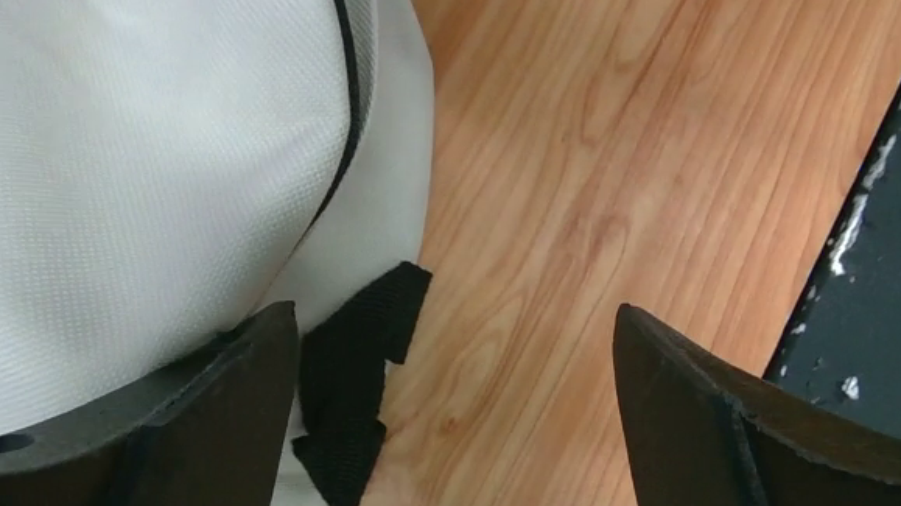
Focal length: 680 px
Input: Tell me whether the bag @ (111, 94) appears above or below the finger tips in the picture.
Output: above
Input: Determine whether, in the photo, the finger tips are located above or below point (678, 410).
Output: above
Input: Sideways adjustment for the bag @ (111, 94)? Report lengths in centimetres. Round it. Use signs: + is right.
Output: -7
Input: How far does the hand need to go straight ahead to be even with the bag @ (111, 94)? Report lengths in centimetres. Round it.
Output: 2
